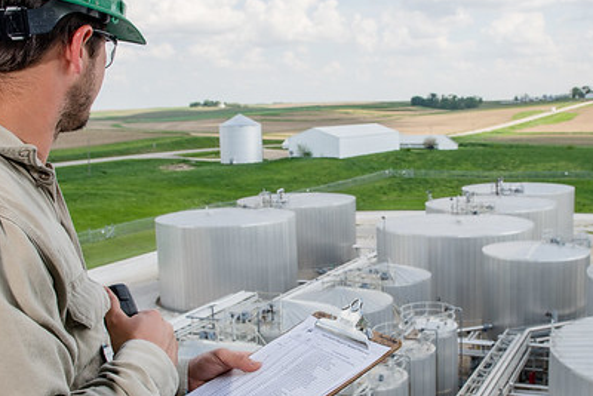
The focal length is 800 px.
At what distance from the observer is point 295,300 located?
74.3 ft

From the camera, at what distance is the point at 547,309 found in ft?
88.7

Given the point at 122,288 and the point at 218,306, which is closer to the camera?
the point at 122,288

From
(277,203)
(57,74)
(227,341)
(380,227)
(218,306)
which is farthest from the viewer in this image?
(277,203)

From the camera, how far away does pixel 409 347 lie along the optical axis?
64.9 feet

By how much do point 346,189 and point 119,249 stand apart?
32.6 meters

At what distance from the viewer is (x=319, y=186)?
253ft

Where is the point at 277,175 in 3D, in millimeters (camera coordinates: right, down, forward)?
(-1771, -2142, 79999)

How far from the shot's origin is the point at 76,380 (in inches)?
98.0

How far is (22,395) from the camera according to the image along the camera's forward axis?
1963 mm

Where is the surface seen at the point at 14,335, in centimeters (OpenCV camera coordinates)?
(-69, 34, 198)

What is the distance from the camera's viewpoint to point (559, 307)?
27159mm

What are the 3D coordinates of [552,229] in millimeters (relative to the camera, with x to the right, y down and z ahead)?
(12534, 1527, 38213)

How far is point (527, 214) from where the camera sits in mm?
36502

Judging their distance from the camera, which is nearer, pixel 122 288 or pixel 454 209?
pixel 122 288

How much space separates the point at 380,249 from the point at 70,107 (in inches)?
1196

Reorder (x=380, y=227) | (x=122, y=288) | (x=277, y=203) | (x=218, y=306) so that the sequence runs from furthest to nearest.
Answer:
(x=277, y=203) > (x=380, y=227) > (x=218, y=306) > (x=122, y=288)

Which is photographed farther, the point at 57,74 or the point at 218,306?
the point at 218,306

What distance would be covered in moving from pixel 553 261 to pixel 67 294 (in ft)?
86.8

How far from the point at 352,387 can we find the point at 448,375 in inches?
224

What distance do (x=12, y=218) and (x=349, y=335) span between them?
6.55ft

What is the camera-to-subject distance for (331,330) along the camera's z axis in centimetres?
385

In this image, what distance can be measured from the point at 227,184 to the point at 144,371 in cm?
7362
